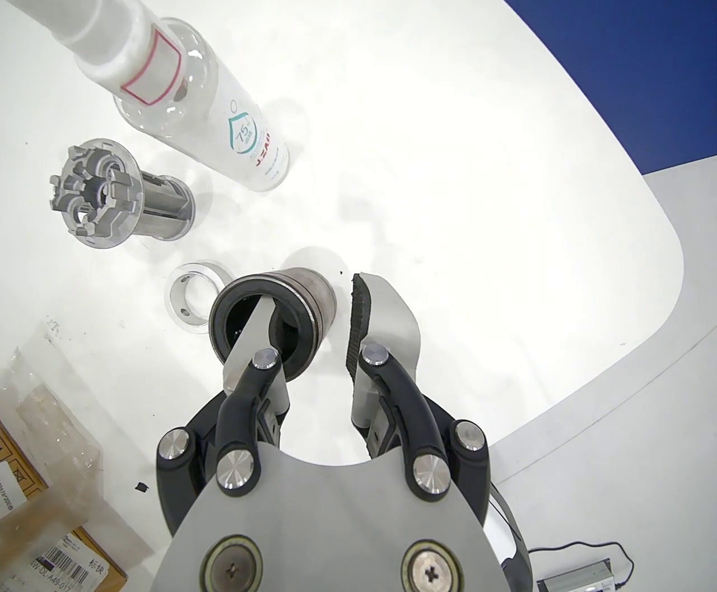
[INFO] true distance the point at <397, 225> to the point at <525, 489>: 44.5 inches
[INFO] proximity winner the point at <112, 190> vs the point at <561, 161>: the point at <112, 190>
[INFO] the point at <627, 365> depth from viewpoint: 30.1 inches
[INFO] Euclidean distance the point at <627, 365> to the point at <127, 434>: 47.6 inches
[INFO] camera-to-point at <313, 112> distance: 6.8 inches
